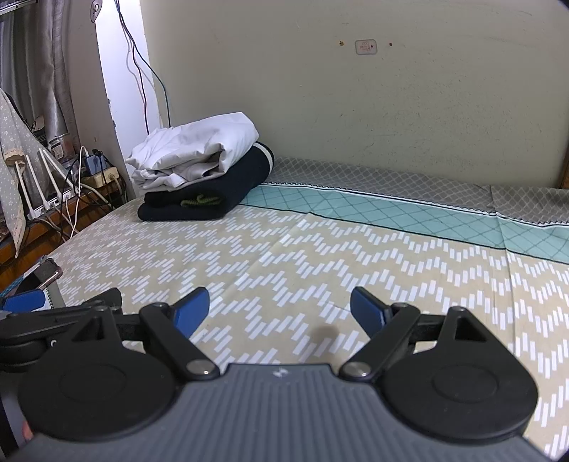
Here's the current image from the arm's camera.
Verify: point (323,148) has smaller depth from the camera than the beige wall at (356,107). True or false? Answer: false
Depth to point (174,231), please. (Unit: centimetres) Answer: About 33.8 cm.
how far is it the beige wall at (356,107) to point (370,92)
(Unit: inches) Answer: The distance is about 1.4 in.
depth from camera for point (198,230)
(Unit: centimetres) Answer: 32.9 cm, roughly.
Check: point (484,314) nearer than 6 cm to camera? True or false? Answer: false
